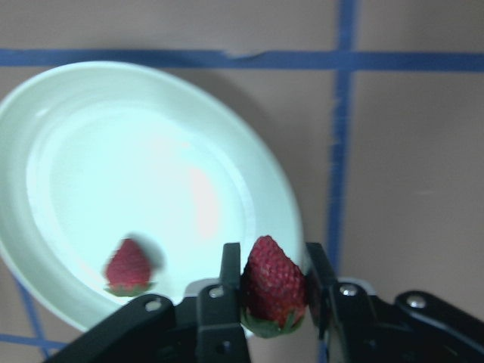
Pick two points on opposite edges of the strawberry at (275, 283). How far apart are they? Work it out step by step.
Physical size ≈ 3.7 cm
Edge pixels: (274, 336), (277, 243)
Size in pixels = √((277 − 274)² + (336 − 243)²) = 93 px
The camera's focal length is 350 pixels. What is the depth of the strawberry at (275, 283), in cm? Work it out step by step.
Distance = focal length × physical size ÷ size in pixels = 350 × 3.7 ÷ 93 = 13.9 cm
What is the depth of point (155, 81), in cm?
19.2
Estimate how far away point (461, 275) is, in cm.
22.9
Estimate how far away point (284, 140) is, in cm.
21.0
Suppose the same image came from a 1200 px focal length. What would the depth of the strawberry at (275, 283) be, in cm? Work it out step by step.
Distance = focal length × physical size ÷ size in pixels = 1200 × 3.7 ÷ 93 = 47.7 cm
